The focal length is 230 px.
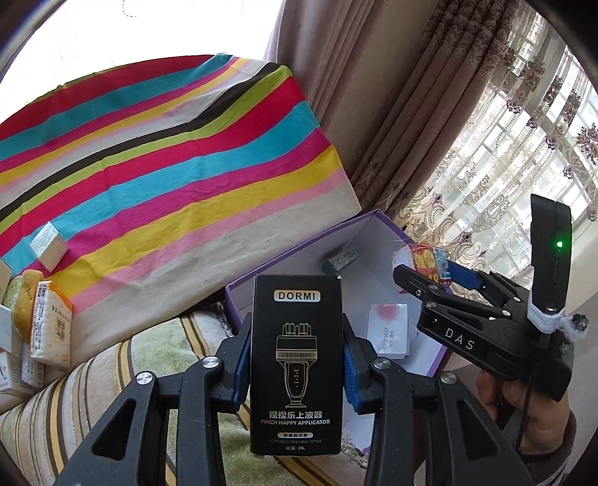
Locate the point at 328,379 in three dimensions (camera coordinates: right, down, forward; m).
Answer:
(0.013, 0.049, 0.084)

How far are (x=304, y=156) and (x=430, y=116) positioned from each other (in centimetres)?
63.5

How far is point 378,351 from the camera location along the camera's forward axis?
31.3 cm

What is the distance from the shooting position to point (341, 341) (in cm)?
9.1

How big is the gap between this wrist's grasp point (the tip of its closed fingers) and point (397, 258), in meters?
0.111

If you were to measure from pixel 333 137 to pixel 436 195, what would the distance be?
55.1 centimetres

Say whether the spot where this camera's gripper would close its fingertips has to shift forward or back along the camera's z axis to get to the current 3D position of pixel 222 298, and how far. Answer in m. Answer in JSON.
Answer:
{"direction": "forward", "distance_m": 0.108}

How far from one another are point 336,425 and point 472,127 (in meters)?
1.101

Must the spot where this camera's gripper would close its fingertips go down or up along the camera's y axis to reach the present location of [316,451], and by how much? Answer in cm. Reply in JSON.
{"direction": "down", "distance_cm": 4.6}

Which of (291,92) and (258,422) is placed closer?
(258,422)

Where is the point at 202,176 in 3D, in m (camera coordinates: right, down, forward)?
(-0.139, -0.123, 0.311)

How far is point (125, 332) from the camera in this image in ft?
0.547

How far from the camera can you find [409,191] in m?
0.881

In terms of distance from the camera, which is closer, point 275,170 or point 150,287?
point 150,287

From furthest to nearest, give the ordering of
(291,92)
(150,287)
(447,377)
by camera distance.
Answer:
(291,92) > (150,287) > (447,377)

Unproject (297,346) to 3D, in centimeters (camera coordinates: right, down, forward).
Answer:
(0.1, 3.6, 8.9)

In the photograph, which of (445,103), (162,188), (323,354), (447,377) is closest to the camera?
(447,377)

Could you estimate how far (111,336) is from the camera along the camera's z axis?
0.522 feet

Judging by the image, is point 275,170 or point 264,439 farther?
point 275,170

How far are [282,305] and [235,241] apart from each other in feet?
0.609

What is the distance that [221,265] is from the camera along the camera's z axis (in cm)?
24.2

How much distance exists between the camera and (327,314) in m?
0.094

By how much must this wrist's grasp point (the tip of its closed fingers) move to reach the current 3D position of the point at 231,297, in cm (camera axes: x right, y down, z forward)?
(-6.3, 0.4, 8.9)

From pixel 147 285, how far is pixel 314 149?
0.344m

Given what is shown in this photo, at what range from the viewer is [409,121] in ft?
2.299

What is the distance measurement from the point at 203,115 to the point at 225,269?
0.377 metres

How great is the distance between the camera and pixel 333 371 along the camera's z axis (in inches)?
3.37
